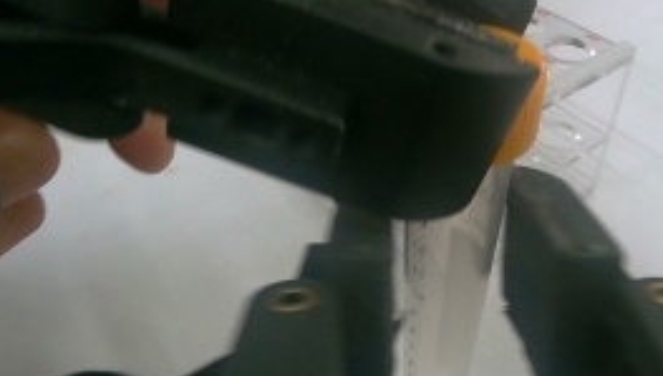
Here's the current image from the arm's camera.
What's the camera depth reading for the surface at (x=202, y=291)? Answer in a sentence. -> Relative to the camera, the surface at (x=202, y=291) sits at a depth of 223 mm.
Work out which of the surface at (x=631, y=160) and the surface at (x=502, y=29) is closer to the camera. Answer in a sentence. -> Of the surface at (x=502, y=29) and the surface at (x=631, y=160), the one nearer the lens is the surface at (x=502, y=29).
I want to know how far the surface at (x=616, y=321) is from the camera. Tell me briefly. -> The surface at (x=616, y=321) is at a depth of 66 mm.
